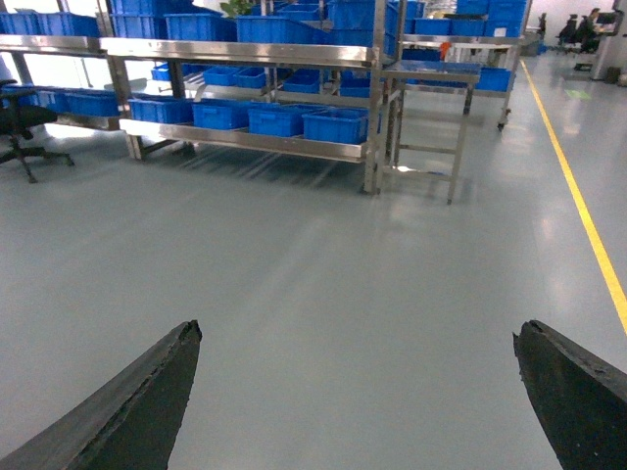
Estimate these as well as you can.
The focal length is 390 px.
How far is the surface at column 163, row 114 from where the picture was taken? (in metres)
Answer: 2.71
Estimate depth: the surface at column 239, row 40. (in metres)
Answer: 2.33
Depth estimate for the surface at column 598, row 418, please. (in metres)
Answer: 0.07
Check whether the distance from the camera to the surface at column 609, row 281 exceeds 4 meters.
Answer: Nope.
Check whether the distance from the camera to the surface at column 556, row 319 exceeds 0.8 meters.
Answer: Yep.
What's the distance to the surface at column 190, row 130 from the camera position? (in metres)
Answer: 2.68
